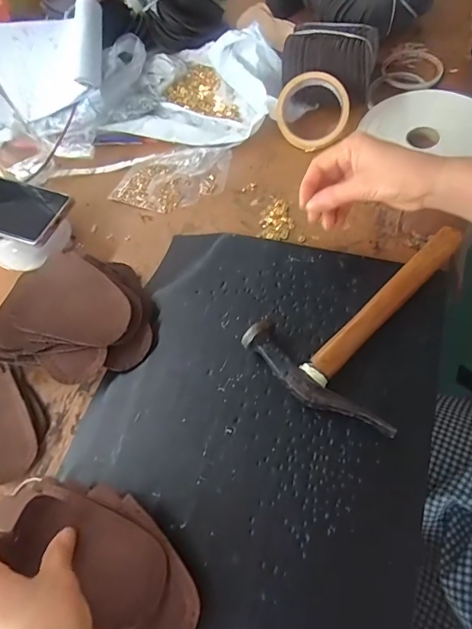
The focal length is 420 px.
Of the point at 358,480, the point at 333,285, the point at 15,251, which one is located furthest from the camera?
the point at 15,251

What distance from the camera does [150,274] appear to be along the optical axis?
20.19 inches

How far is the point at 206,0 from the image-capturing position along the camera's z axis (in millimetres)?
655

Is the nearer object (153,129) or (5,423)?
(5,423)

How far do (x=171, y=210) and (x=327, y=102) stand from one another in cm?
26.4

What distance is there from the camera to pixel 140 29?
65.3 cm

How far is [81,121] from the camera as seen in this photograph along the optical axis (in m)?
0.602

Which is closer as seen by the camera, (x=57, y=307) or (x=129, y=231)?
(x=57, y=307)

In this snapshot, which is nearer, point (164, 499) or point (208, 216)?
point (164, 499)

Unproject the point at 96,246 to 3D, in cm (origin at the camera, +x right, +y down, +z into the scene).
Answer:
(-17.8, -9.0, 55.0)

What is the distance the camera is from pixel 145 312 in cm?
44.5

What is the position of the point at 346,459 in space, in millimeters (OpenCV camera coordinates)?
(95, 122, 362)

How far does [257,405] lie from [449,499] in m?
0.212

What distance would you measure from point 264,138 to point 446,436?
1.407 ft

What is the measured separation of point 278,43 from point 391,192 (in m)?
0.459

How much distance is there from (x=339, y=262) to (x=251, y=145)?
0.754 ft

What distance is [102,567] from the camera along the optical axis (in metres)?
0.334

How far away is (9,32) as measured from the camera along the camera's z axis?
1.973 feet

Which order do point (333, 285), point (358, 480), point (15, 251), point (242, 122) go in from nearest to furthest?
point (358, 480) < point (333, 285) < point (15, 251) < point (242, 122)

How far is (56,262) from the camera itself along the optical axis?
465mm

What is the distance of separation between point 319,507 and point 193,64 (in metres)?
0.649

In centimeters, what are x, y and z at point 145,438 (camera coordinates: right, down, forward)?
(-8.2, 11.2, 40.3)

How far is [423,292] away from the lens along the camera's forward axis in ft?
1.311
